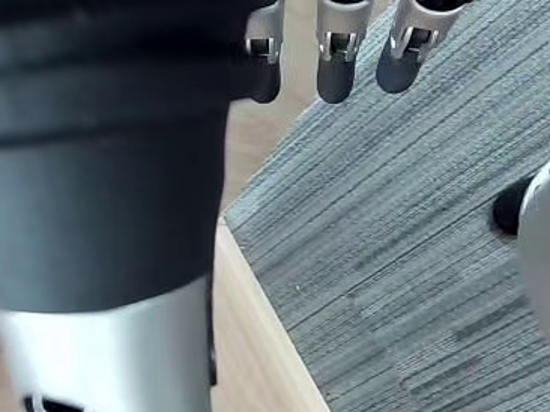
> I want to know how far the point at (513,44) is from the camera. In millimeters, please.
559 millimetres
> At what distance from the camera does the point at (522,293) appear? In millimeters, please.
550 millimetres
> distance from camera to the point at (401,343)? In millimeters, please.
609 millimetres
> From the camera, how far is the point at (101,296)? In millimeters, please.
49 millimetres
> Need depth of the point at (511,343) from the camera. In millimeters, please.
551 millimetres
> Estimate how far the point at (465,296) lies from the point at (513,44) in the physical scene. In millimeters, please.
317 millimetres
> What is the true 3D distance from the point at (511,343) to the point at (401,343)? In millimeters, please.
130 millimetres
